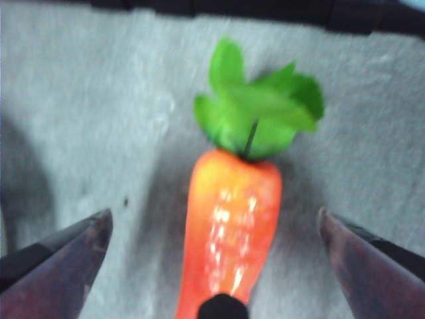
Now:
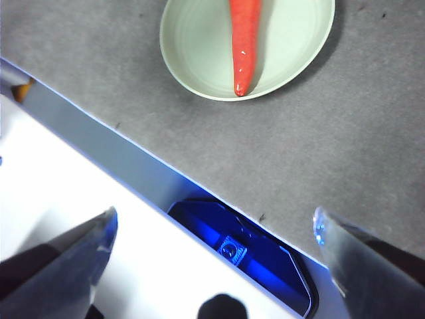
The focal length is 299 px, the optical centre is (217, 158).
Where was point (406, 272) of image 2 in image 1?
on the gripper
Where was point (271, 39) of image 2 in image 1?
out of view
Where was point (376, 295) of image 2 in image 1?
on the gripper
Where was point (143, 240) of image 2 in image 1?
out of view
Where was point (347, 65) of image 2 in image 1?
out of view
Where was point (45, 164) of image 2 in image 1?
out of view
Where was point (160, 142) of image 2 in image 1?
out of view
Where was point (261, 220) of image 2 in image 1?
out of view
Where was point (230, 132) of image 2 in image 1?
out of view
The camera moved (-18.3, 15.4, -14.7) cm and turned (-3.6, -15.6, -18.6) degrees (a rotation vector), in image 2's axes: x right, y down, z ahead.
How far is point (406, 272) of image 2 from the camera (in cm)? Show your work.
Same point in image 1: it moves with the camera, so can't triangulate
Depth by eye ~ 8.2 cm
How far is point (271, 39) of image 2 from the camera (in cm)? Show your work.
Same point in image 1: out of view, so can't triangulate
Depth by eye ~ 34.5 cm
